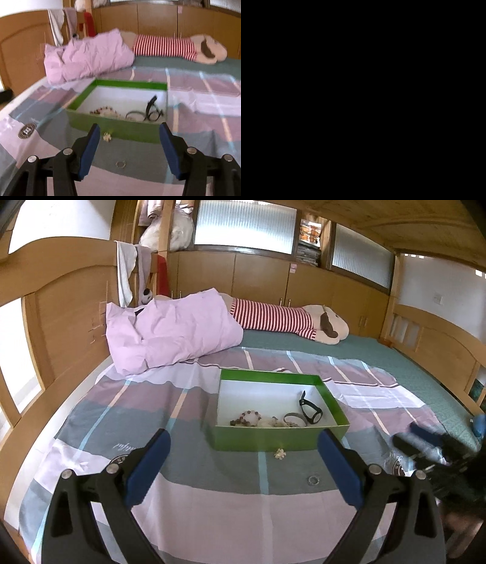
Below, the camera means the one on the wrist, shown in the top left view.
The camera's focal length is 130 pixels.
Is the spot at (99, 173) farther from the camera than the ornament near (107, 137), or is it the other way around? The ornament near (107, 137)
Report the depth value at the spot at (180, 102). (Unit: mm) 414 mm
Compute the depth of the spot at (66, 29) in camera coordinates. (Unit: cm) 84.4 cm
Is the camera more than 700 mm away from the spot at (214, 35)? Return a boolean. True
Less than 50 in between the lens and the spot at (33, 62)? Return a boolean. True
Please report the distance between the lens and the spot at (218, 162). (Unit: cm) 5.8 cm
